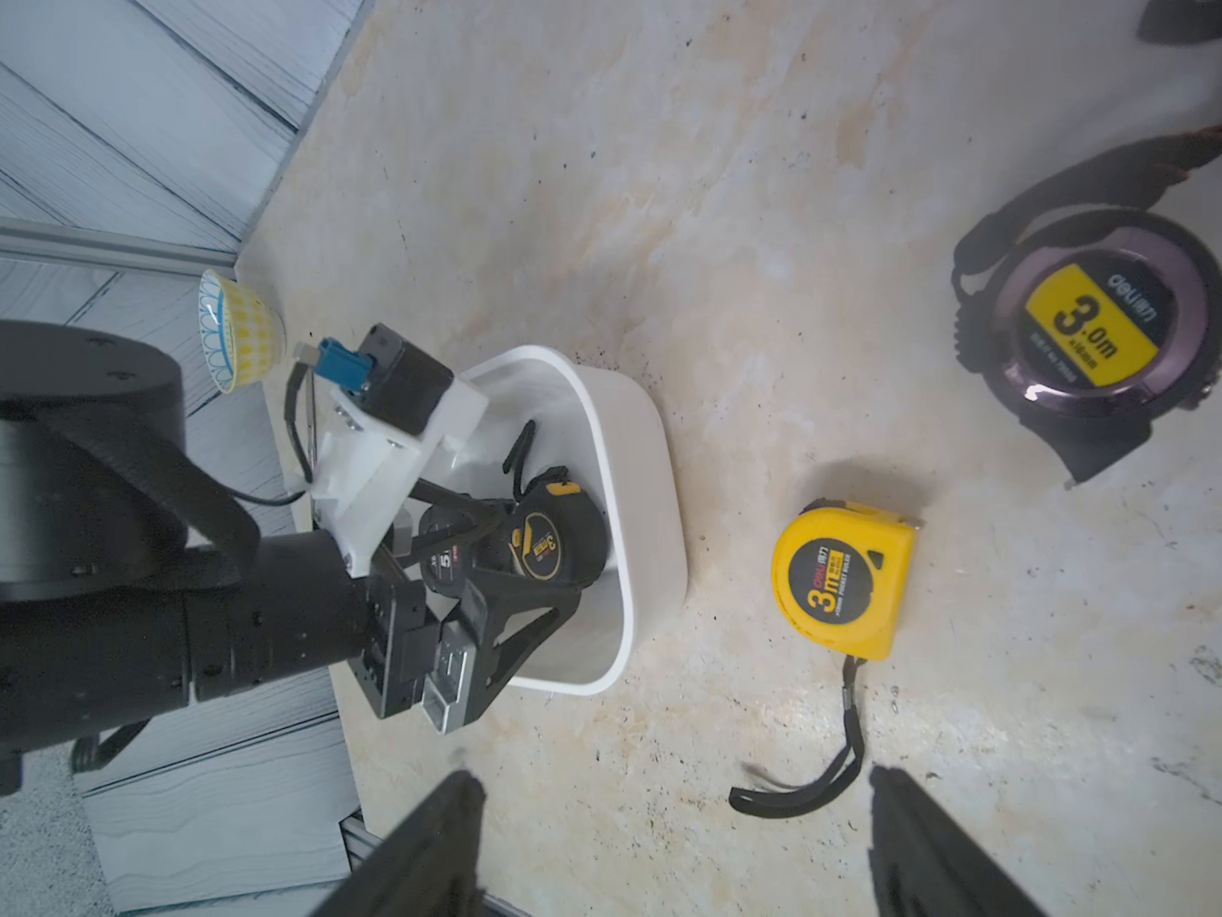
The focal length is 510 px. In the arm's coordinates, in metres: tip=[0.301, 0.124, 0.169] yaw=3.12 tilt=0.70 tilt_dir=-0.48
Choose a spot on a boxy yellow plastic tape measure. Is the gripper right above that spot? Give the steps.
Boxy yellow plastic tape measure: at (845, 552)
Where the gripper would land: (893, 575)
Offset right in the image ≈ -0.018 m
Offset up in the image ≈ 0.006 m
Image right, in the arm's axes = (cos(yaw), sin(yaw)) = (cos(3.12), sin(3.12)) = (-1.000, 0.022)
Image up, in the arm's axes = (-sin(yaw), cos(yaw)) = (-0.022, -1.000)
Move = offset right × image right + offset up × image up = -0.018 × (-1.000, 0.022) + 0.006 × (-0.022, -1.000) = (0.018, -0.006) m
Goal = tip + move = (0.301, 0.124) + (0.018, -0.006) = (0.319, 0.118) m
Distance to move = √(0.018² + (-0.006)²) = 0.019 m
Lined up (within 0.02 m)? 0.019 < 0.02, so yes
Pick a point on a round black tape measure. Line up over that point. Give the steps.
Round black tape measure: at (1094, 326)
Where the gripper would land: (893, 575)
Offset right in the image ≈ 0.052 m
Offset up in the image ≈ 0.083 m
Image right, in the arm's axes = (cos(yaw), sin(yaw)) = (cos(3.12), sin(3.12)) = (-1.000, 0.022)
Image up, in the arm's axes = (-sin(yaw), cos(yaw)) = (-0.022, -1.000)
Move = offset right × image right + offset up × image up = 0.052 × (-1.000, 0.022) + 0.083 × (-0.022, -1.000) = (-0.054, -0.082) m
Goal = tip + move = (0.301, 0.124) + (-0.054, -0.082) = (0.247, 0.042) m
Distance to move = √((-0.054)² + (-0.082)²) = 0.098 m
Lined up before the move (within 0.02 m)? 0.098 ≥ 0.02, so no
